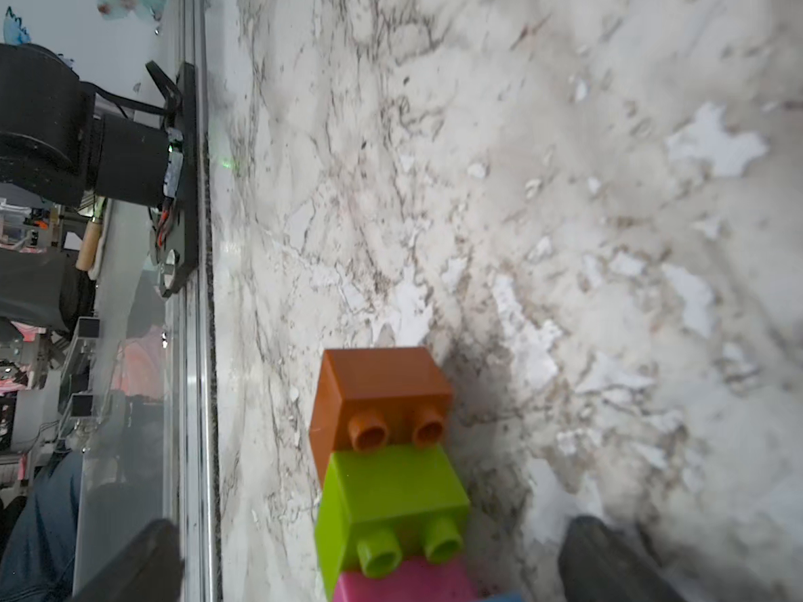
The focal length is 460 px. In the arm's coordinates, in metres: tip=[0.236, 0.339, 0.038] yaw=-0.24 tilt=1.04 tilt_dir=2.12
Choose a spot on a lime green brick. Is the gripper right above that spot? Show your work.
Lime green brick: pixel (392, 512)
Going straight down, the gripper lands at: (372, 546)
Error right in the picture ≈ 0.003 m
Error up in the picture ≈ 0.007 m
Picture right, in the arm's axes = (cos(yaw), sin(yaw)) = (cos(-0.24), sin(-0.24)) = (0.971, -0.238)
Picture up, in the arm's axes = (-sin(yaw), cos(yaw)) = (0.238, 0.971)
Move = error right × picture right + error up × picture up = 0.003 × (0.971, -0.238) + 0.007 × (0.238, 0.971) = (0.005, 0.006) m
Goal = tip + move = (0.236, 0.339) + (0.005, 0.006) = (0.241, 0.345) m
Length of the move = √(0.005² + 0.006²) = 0.008 m
Lined up (within 0.02 m)? 0.008 < 0.02, so yes
